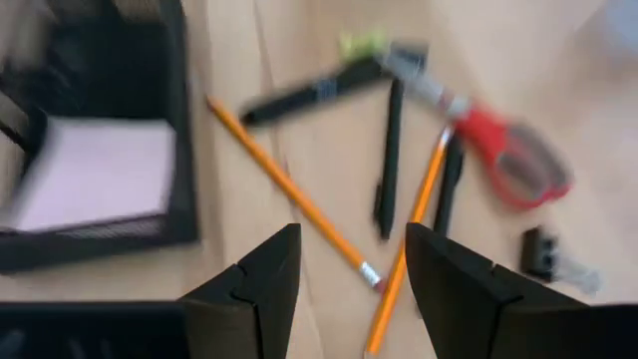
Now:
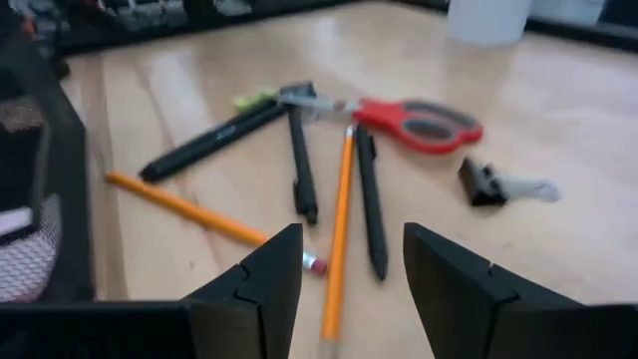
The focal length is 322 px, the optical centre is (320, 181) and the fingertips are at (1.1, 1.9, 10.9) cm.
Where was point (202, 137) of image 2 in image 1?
[302, 88]
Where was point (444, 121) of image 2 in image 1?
[539, 169]
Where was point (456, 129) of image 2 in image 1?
[546, 183]
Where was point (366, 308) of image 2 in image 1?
[405, 332]
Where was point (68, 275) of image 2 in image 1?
[179, 214]
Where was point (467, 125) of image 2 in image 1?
[557, 180]
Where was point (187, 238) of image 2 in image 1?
[275, 208]
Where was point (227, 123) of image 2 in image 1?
[329, 75]
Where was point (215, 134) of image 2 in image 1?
[316, 90]
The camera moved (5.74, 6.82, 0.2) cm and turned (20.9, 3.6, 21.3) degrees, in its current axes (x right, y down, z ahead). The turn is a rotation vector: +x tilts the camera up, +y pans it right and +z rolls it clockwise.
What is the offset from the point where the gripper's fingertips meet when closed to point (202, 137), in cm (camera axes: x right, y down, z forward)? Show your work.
Match in image 1: (302, 88)
Lens distortion: small
With the camera's turn undone = (302, 88) rotated by (-20.9, -3.6, -21.3) degrees = (272, 221)
Disparity in y = 221 - 137 = 84 px
Pixels from centre = 221 - 181 = 40 px
Depth = (focal length · move down - pixels from centre · move ahead) / disparity = (322 · 6.82 - 40 · 0.2) / 84 = (2196.04 - 8) / 84 = 2188.04 / 84 = 26.0 cm
Right of the camera = (x - centre x) · depth / focal length = (202 - 320) · 26.0 / 322 = -9.5 cm
Down from the camera = (y - centre y) · depth / focal length = (137 - 181) · 26.0 / 322 = -3.6 cm
Offset = (right, down, depth) - fingertips = (-9.5, -3.6, 26.0) - (1.1, 1.9, 10.9) = (-10.6, -5.5, 15.1) cm
Between the fingers? no
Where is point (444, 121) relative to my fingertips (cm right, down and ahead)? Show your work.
Match in image 1: (539, 169)
Lens distortion: small
With the camera's turn undone = (539, 169) rotated by (-20.9, -3.6, -21.3) degrees = (515, 210)
Disparity in y = 210 - 121 = 89 px
Pixels from centre = 210 - 181 = 29 px
Depth = (focal length · move down - pixels from centre · move ahead) / disparity = (322 · 6.82 - 29 · 0.2) / 89 = (2196.04 - 5.8) / 89 = 2190.24 / 89 = 24.6 cm
Right of the camera = (x - centre x) · depth / focal length = (444 - 320) · 24.6 / 322 = 9.5 cm
Down from the camera = (y - centre y) · depth / focal length = (121 - 181) · 24.6 / 322 = -4.6 cm
Offset = (right, down, depth) - fingertips = (9.5, -4.6, 24.6) - (1.1, 1.9, 10.9) = (8.4, -6.5, 13.7) cm
Between the fingers? no
